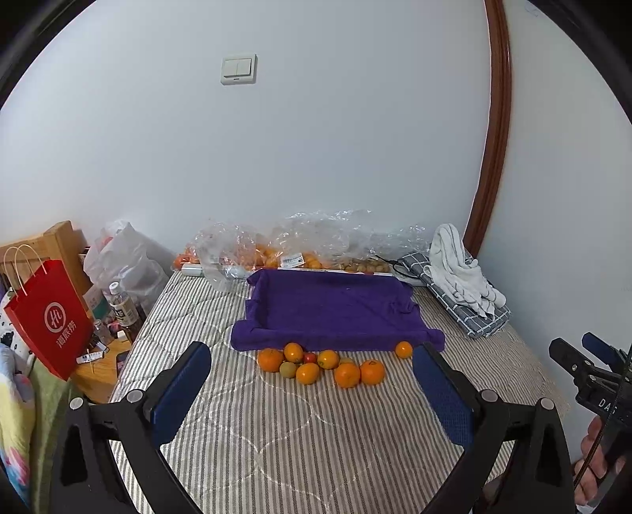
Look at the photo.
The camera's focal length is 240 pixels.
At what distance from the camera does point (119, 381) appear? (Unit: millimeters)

277 mm

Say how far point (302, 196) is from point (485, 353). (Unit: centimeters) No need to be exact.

60 cm

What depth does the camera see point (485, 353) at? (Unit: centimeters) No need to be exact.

41 cm

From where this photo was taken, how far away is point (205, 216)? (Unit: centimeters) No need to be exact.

63 cm

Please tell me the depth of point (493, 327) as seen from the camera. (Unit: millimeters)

468 mm

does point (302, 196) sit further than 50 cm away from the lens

yep

